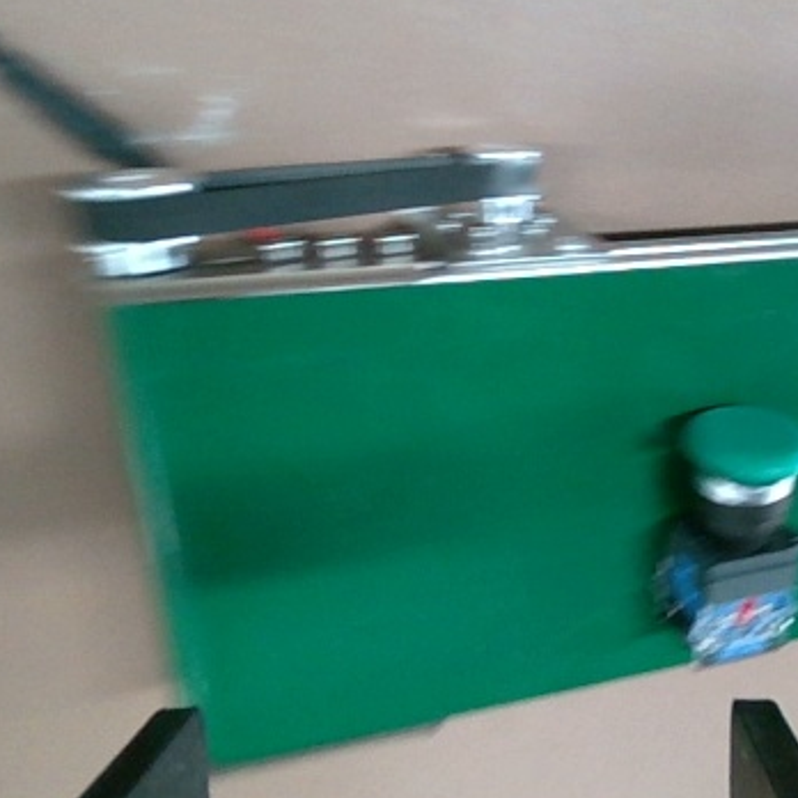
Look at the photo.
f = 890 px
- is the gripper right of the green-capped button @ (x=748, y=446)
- No.
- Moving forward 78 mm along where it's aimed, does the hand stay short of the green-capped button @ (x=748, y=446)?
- Yes.
